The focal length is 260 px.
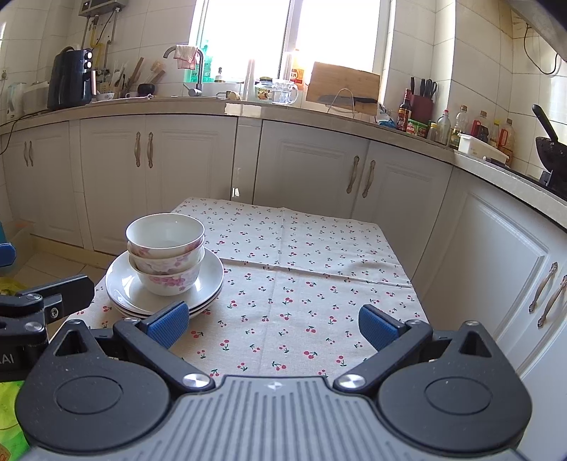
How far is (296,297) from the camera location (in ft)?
1.367

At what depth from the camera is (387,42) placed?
3.468ft

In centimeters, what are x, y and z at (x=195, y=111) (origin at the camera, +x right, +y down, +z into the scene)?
(-26.9, -44.8, 78.9)

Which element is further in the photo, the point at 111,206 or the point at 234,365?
the point at 111,206

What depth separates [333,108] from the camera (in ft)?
3.679

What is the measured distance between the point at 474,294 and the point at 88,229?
165.6cm

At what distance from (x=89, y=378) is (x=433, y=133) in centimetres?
135.2

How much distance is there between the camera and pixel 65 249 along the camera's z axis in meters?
1.160

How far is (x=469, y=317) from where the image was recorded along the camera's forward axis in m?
0.653

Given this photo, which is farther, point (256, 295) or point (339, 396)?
point (256, 295)

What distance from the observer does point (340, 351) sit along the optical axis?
323 mm

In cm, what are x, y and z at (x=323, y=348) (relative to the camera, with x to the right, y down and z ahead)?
(6.5, 13.9, 32.7)

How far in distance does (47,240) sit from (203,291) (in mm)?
1485

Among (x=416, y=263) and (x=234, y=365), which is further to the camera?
(x=416, y=263)

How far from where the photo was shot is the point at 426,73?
104.2 centimetres

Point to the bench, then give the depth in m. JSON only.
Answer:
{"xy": [319, 284], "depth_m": 0.455}

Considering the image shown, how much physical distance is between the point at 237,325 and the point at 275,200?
2.236 feet

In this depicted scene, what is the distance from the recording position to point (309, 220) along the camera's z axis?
0.690m
